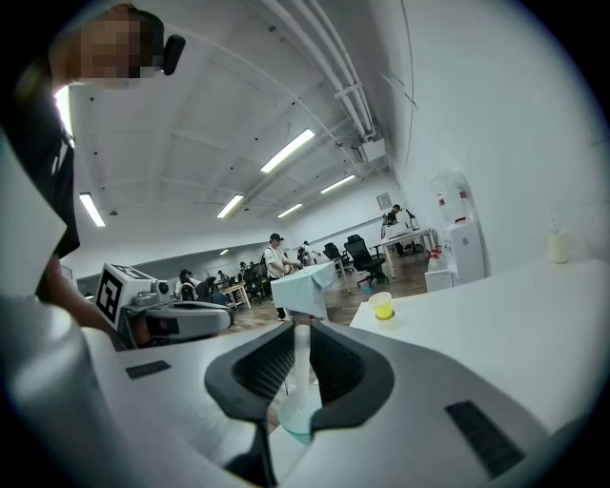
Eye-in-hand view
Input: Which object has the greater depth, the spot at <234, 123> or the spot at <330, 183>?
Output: The spot at <330, 183>
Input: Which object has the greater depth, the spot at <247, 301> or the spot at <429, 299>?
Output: The spot at <247, 301>
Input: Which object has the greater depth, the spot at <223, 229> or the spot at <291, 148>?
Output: The spot at <223, 229>
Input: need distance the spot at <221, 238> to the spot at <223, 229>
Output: Approx. 1.2 ft
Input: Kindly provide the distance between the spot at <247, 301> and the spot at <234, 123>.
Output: Approx. 14.1 ft
